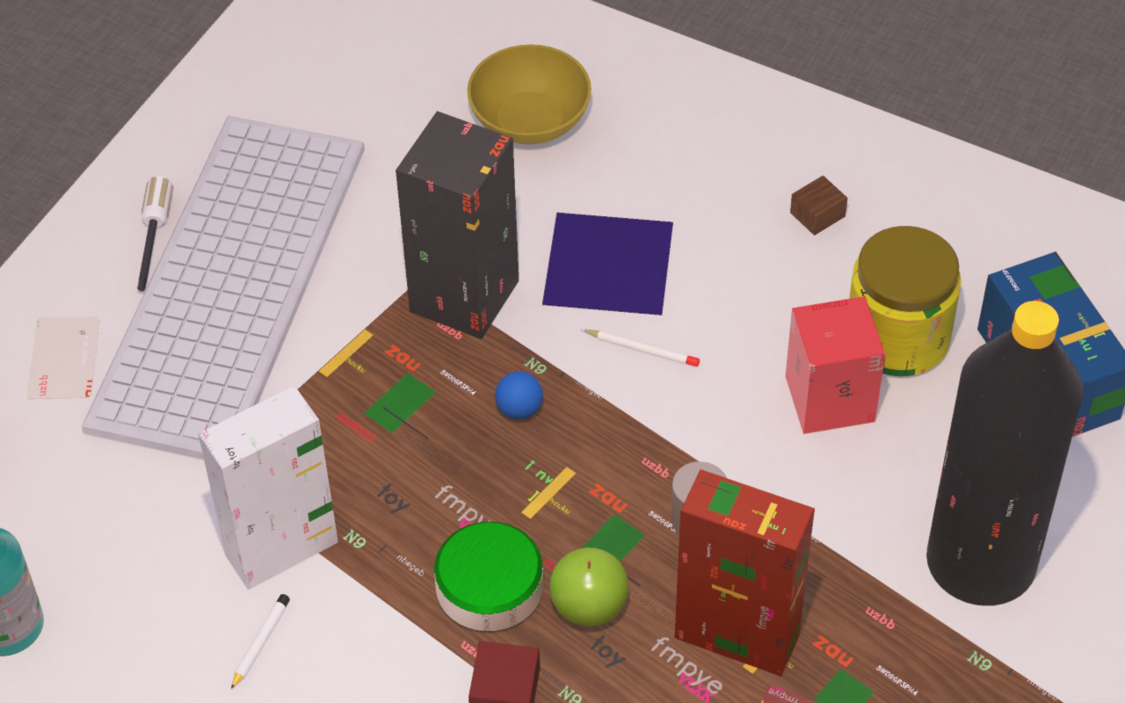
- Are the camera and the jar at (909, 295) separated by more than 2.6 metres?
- nope
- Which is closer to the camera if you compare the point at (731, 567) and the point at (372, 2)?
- the point at (731, 567)
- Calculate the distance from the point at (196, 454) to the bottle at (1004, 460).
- 0.67 metres
